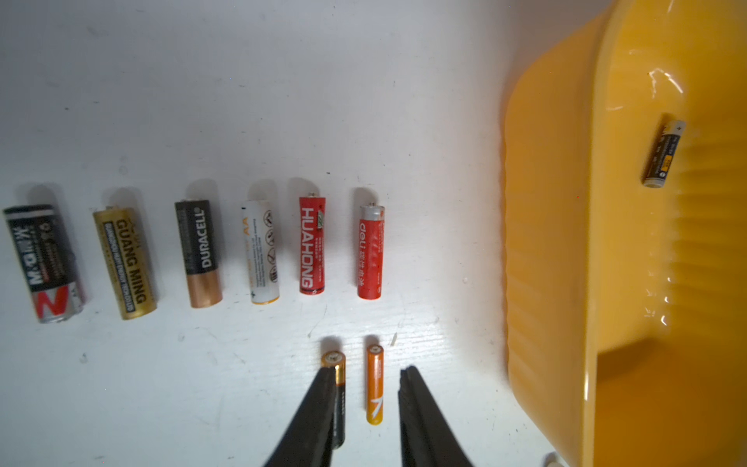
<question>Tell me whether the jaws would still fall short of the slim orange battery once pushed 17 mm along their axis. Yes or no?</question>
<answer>Yes.</answer>
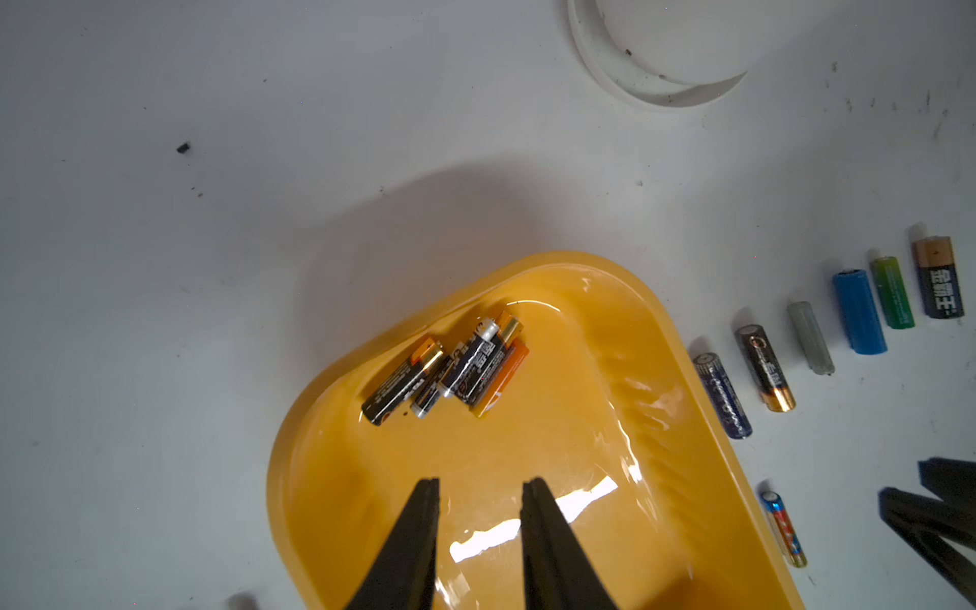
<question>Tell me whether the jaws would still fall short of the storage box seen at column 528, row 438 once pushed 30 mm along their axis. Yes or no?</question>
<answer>Yes.</answer>
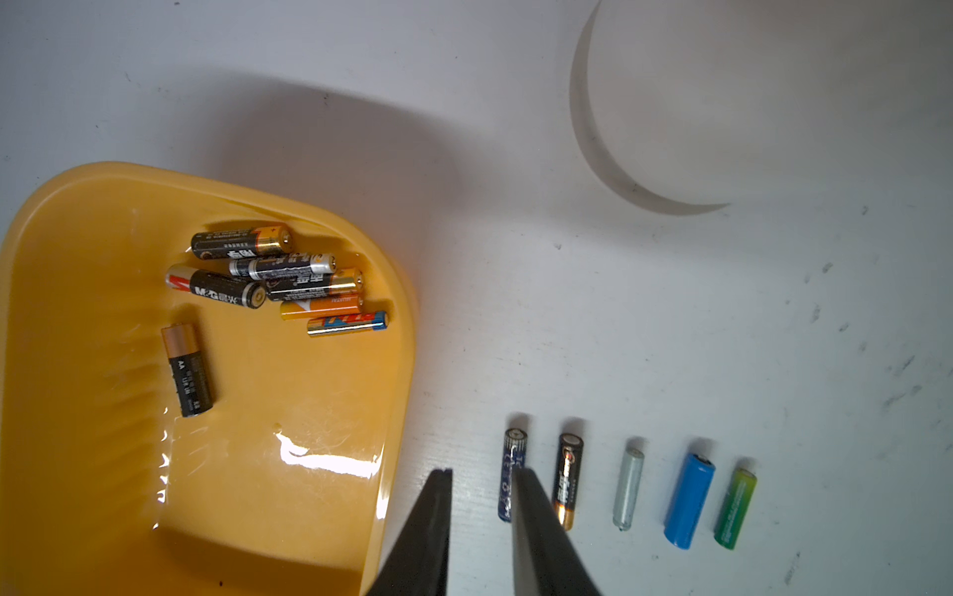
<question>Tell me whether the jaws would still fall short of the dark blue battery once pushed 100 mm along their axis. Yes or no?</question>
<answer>No.</answer>
